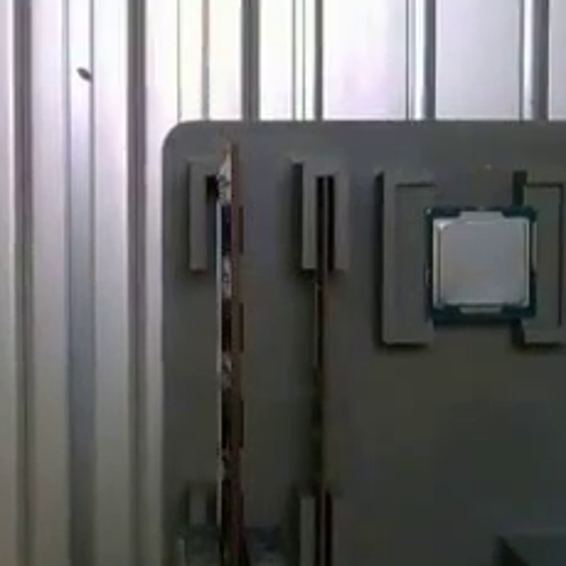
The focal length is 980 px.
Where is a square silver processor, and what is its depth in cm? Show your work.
Location: (483, 249)
Endpoints: (482, 210), (482, 313)
Apparent span = 313 - 210 = 103 px
True span: about 3.4 cm
Distance from the camera = focal length * true span / apparent span = 980 * 3.4 / 103 = 32.3 cm
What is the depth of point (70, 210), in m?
0.341
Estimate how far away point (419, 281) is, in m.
0.324
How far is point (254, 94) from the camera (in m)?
0.338
